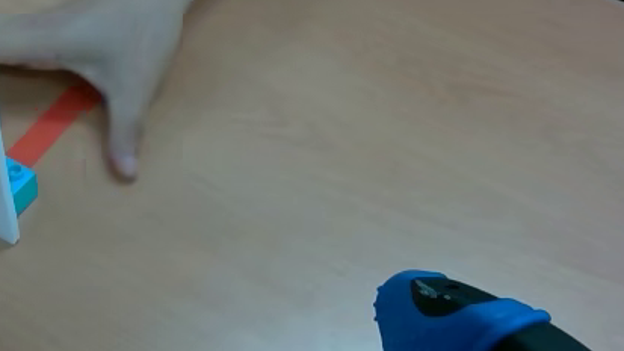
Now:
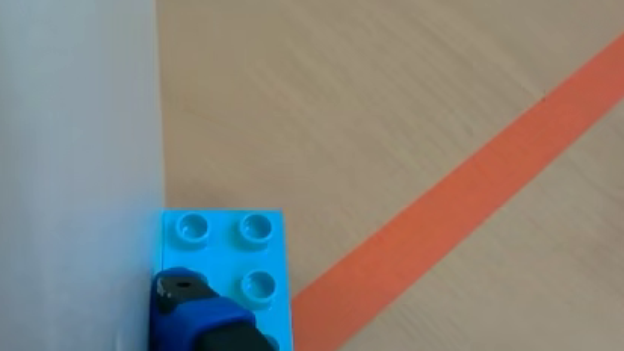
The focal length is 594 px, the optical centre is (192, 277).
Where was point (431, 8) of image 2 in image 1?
out of view
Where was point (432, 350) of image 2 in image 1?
[73, 162]
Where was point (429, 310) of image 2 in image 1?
[70, 145]
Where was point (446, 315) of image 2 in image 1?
[79, 145]
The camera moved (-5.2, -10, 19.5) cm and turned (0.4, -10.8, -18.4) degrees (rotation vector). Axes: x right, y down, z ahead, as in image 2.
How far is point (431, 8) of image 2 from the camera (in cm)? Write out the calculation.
Same point in image 1: out of view, so can't triangulate
Depth by eye: about 25.4 cm
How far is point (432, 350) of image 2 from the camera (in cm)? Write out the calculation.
Same point in image 1: (73, 162)
Lens distortion: small
With the camera's turn undone = (73, 162) rotated by (-0.4, 10.8, 18.4) degrees = (226, 154)
Parallax in x = 226 - 432 = -206 px
Pixels from centre = 226 - 192 = 34 px
Depth = (focal length * move right - pixels from centre * move ahead) / parallax = (594 * (-5.2) - 34 * 19.5) / (-206) = (-3088.8 - 663) / (-206) = -3751.8 / (-206) = 18.2 cm
